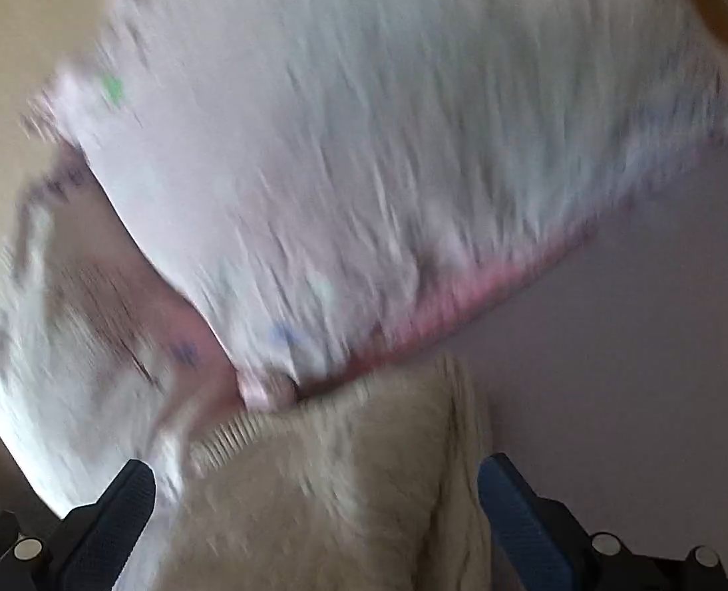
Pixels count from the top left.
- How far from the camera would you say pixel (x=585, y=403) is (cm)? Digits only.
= 15.9
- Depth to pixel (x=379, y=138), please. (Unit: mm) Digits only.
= 177
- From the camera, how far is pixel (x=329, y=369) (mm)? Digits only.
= 287
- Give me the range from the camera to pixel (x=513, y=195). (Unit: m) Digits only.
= 0.194
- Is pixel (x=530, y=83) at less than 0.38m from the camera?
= Yes
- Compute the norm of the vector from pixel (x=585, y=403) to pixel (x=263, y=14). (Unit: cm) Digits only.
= 22.4
